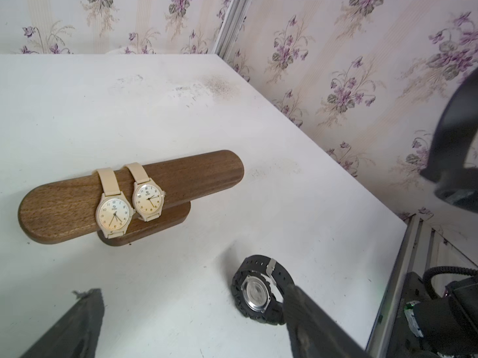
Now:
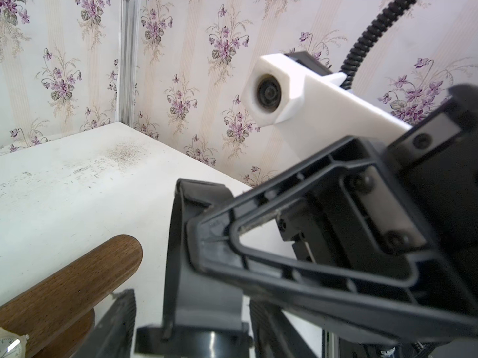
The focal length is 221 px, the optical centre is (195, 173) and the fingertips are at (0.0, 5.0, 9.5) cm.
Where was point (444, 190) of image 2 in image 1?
out of view
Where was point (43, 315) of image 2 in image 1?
[173, 184]
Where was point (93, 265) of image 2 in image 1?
[207, 165]
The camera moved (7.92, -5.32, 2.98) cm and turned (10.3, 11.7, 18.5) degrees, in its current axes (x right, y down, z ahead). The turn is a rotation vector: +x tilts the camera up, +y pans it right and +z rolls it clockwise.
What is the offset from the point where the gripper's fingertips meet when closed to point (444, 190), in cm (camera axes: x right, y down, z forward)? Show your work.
In image 1: out of view, so can't triangulate
Depth ≈ 7.5 cm
Right of the camera = (x - centre x) × depth / focal length = (444 - 195) × 7.5 / 221 = 8.5 cm
Down from the camera = (y - centre y) × depth / focal length = (190 - 173) × 7.5 / 221 = 0.6 cm
Offset = (right, down, depth) - fingertips = (8.5, 0.6, 7.5) - (0.0, 5.0, 9.5) = (8.5, -4.4, -2.0) cm
Between the fingers? no
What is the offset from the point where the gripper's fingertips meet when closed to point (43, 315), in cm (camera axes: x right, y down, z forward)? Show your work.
In image 1: (173, 184)
Lens distortion: small
With the camera's turn undone = (173, 184) rotated by (-10.3, -11.7, -18.5) degrees = (137, 240)
Disparity in x = 137 - 43 = 94 px
Pixels from centre = 137 - 195 = -58 px
Depth = (focal length × move right - pixels from centre × move ahead) / disparity = (221 × 7.92 - (-58) × 2.98) / 94 = (1750.32 - (-172.84)) / 94 = 1923.16 / 94 = 20.5 cm
Right of the camera ≈ -14.2 cm
Down from the camera ≈ 12.4 cm
Offset = (right, down, depth) - fingertips = (-14.2, 12.4, 20.5) - (0.0, 5.0, 9.5) = (-14.2, 7.4, 11.0) cm
Between the fingers? no
